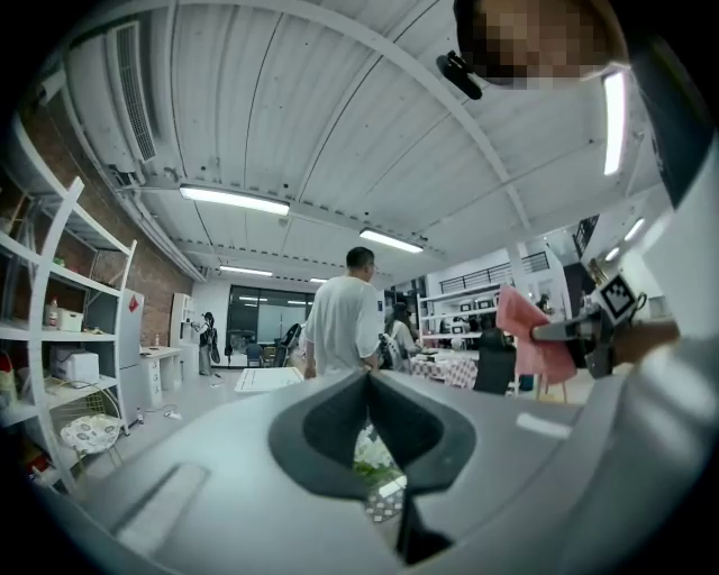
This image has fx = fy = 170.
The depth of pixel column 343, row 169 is 1.63 m.
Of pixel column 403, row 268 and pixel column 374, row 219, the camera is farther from pixel column 403, row 268.
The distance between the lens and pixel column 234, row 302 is 4.26 m.
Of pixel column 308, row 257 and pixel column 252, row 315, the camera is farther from pixel column 252, row 315.
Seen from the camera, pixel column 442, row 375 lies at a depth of 1.73 m.
